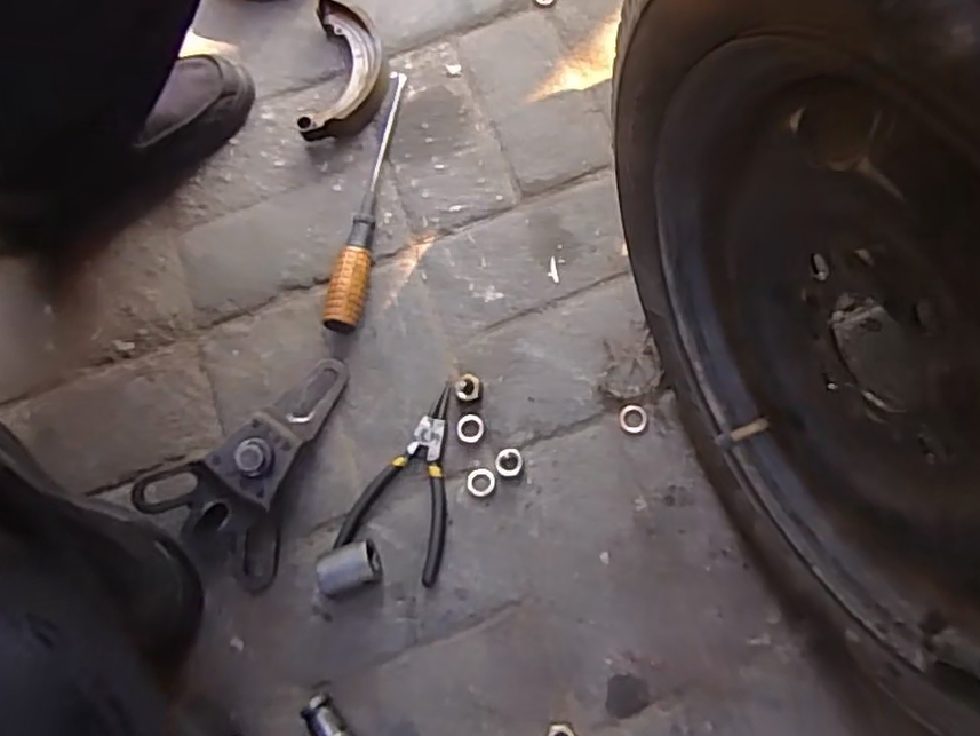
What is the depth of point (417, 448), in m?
0.594
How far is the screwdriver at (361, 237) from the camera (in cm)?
68.9
